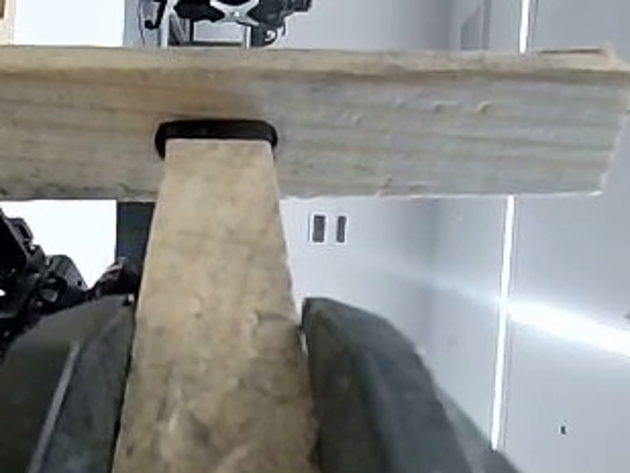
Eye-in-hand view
**Question:** Depth estimate for pixel (325, 172), please. Measure in m. Use a full sentence.
**Answer:** The distance between the camera and pixel (325, 172) comes out to 0.145 m.

**Question:** Give me the depth of pixel (7, 327). Measure in m. Use a full sentence.
**Answer:** Pixel (7, 327) appears at a camera distance of 0.170 m.

**Question:** Where along the depth axis is pixel (188, 251), counting from the camera in m? Use a full sentence.
**Answer:** Pixel (188, 251) lies at roughly 0.104 m from the camera.

**Question:** Could you tell me how far apart pixel (7, 327) and pixel (188, 251) really are in m? Use a full sentence.
**Answer:** Taking depth into account, pixel (7, 327) and pixel (188, 251) are 0.099 m apart.

**Question:** Tell me the distance between the camera and pixel (143, 325). Measure in m. Use a full sentence.
**Answer:** In this image, the depth of pixel (143, 325) is roughly 0.091 m.

**Question:** What distance separates pixel (388, 404) from pixel (192, 62) in m? Use a full sentence.
**Answer:** The real-world distance between pixel (388, 404) and pixel (192, 62) is approximately 0.082 m.

**Question:** If you stretched a string from pixel (123, 372) straight to pixel (325, 172), how long would it be in m? Use a full sentence.
**Answer:** The segment joining pixel (123, 372) and pixel (325, 172) has a length of 0.077 m.

